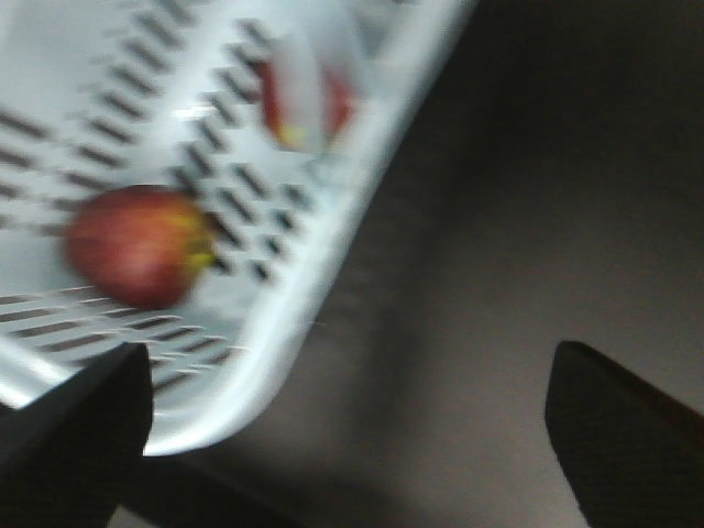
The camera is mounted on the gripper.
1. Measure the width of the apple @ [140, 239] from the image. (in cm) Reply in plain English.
The real width of the apple @ [140, 239] is roughly 7.3 cm.
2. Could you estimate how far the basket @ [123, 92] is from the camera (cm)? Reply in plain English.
From the viewpoint of this photo, the basket @ [123, 92] is 29.9 cm away.
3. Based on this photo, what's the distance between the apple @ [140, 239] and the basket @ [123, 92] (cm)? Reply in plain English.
The straight-line distance between the apple @ [140, 239] and the basket @ [123, 92] is 8.0 cm.
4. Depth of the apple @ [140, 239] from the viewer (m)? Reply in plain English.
The camera is separated from the apple @ [140, 239] by 0.299 m.
